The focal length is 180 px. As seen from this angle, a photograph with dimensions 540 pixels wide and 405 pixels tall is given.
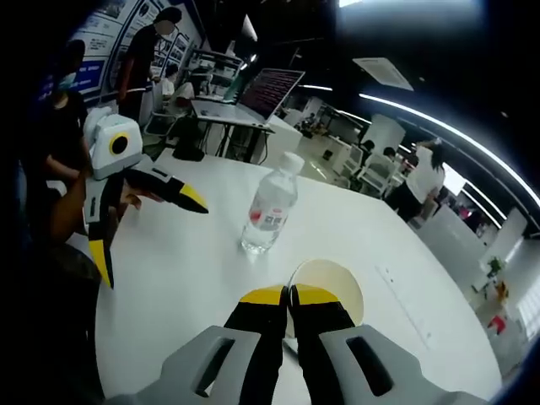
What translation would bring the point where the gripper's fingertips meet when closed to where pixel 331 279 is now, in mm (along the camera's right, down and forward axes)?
(26, 5, 12)

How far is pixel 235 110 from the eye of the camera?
64.6 cm

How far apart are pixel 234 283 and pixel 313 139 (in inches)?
195.79

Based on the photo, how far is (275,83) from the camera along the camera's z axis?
57.7cm

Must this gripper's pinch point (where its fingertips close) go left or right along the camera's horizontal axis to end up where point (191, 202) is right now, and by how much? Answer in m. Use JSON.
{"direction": "left", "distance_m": 0.133}

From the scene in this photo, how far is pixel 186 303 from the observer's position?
7.01 inches

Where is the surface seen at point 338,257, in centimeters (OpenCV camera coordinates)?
(12.1, 11.8, 39.8)

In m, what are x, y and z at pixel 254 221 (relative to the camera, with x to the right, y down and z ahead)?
(-0.047, 0.021, 0.262)

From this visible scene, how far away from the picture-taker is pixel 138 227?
0.22 metres

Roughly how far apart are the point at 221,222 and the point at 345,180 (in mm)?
3169

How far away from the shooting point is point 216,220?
1.073ft

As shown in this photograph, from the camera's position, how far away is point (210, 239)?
28.5 centimetres

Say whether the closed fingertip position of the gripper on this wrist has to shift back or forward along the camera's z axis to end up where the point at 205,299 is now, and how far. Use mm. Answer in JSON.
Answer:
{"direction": "forward", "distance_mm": 68}

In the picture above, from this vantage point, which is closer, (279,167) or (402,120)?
(279,167)

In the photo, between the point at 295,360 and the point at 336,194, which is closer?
the point at 295,360

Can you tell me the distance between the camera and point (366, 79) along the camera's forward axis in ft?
9.82

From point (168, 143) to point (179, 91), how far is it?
0.61 meters

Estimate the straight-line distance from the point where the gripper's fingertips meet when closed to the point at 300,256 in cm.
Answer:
22.6

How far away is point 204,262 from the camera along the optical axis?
242 mm

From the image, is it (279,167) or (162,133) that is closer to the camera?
(279,167)

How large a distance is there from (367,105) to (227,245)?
501.3 centimetres

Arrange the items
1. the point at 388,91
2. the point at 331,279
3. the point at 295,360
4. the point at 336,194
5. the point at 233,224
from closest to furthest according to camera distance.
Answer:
the point at 331,279, the point at 295,360, the point at 233,224, the point at 336,194, the point at 388,91

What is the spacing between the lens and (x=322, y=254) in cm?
38.4

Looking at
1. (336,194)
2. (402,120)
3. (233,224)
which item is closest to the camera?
(233,224)

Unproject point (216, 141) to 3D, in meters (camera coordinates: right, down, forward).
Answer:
(-0.737, -0.691, 1.702)

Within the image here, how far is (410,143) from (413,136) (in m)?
0.20

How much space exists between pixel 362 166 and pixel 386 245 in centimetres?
272.7
